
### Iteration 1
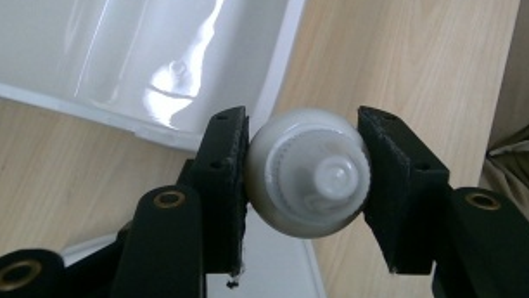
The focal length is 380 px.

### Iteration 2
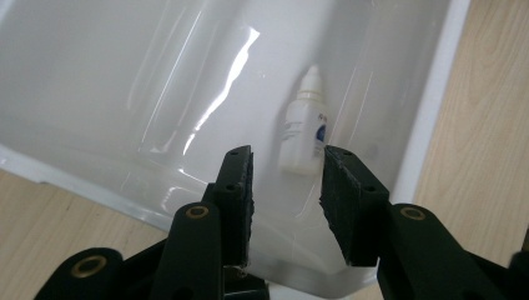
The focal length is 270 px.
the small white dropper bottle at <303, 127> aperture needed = 3 centimeters

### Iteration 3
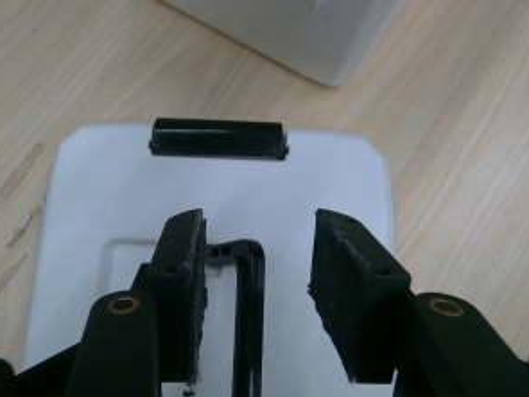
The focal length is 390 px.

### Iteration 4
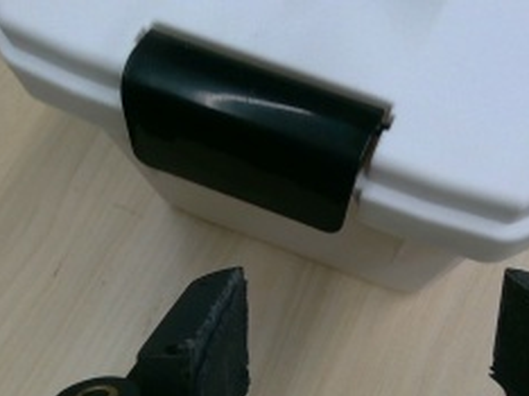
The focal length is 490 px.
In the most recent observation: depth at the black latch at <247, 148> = 13 centimeters
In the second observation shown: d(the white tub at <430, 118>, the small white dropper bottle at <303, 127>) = 12 centimeters
